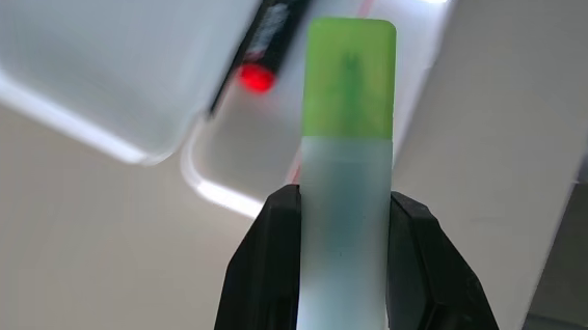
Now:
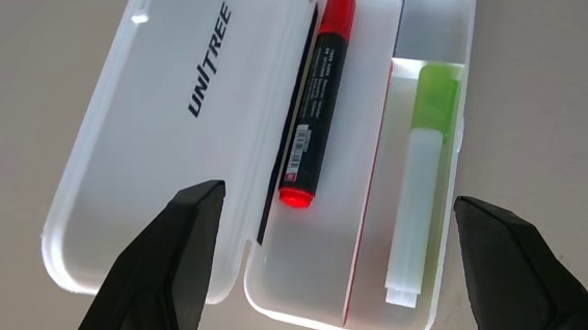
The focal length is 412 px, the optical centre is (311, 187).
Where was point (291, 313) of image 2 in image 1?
[229, 193]
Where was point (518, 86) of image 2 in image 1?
[504, 21]
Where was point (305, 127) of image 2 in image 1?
[284, 6]
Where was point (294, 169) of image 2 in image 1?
[263, 47]
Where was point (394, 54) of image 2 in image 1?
out of view
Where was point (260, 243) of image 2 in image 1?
[211, 118]
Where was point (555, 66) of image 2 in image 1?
[544, 9]
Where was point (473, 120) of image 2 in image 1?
[452, 45]
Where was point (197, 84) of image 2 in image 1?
out of view
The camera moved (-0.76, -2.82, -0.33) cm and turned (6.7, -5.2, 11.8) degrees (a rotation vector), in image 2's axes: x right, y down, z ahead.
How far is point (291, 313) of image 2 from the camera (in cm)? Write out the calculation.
Same point in image 1: (229, 193)
Lens distortion: small
Without the rotation = (229, 193) rotated by (-6.7, 5.2, -11.8) degrees = (274, 254)
Disparity in y = 254 - 313 = -59 px
Pixels from centre = 254 - 187 = 67 px
Depth = (focal length · move down - pixels from centre · move ahead) / disparity = (412 · (-2.82) - 67 · (-0.33)) / (-59) = (-1161.84 - (-22.11)) / (-59) = -1139.73 / (-59) = 19.3 cm
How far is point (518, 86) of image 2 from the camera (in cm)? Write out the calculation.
Same point in image 1: (504, 21)
Lens distortion: small
Without the rotation = (504, 21) rotated by (-6.7, 5.2, -11.8) degrees = (508, 30)
Disparity in y = 30 - 86 = -56 px
Pixels from centre = 30 - 187 = -157 px
Depth = (focal length · move down - pixels from centre · move ahead) / disparity = (412 · (-2.82) - (-157) · (-0.33)) / (-56) = (-1161.84 - 51.81) / (-56) = -1213.65 / (-56) = 21.7 cm
